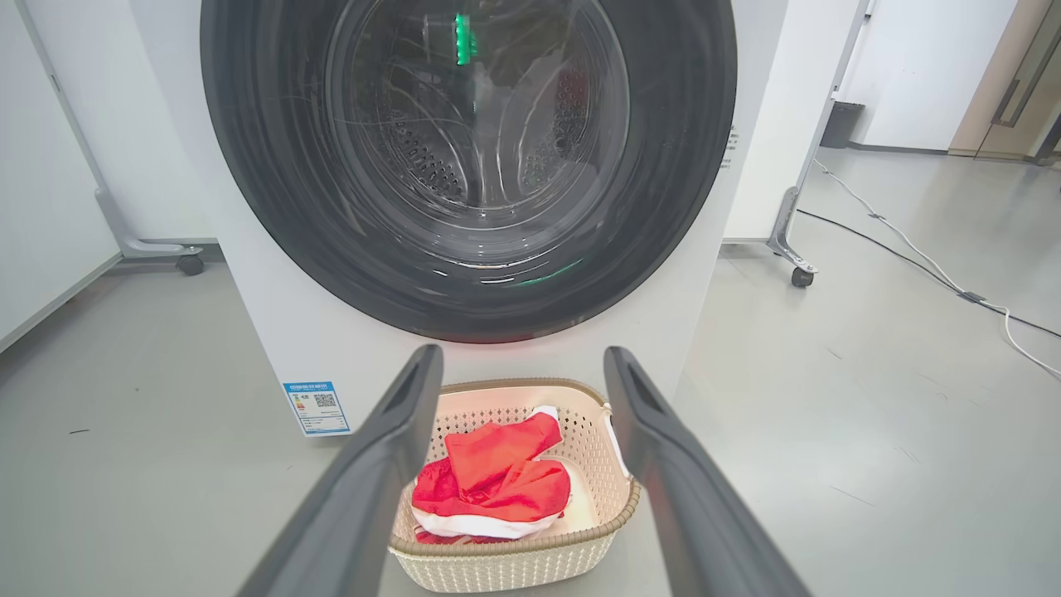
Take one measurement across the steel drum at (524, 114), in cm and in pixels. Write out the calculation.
True size ≈ 27.5 cm
Endpoints: (355, 117), (626, 113)
Size in pixels = √((626 - 355)² + (117 - 113)²) = 271 px
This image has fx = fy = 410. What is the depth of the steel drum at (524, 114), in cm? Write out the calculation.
Distance from the camera = focal length × true size / size in pixels = 410 × 27.5 / 271 = 41.6 cm
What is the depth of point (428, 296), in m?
0.457
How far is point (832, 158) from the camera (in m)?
2.610
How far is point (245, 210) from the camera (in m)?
0.412
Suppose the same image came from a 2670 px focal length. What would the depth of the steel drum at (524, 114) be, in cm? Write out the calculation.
Distance from the camera = focal length × true size / size in pixels = 2670 × 27.5 / 271 = 270.9 cm
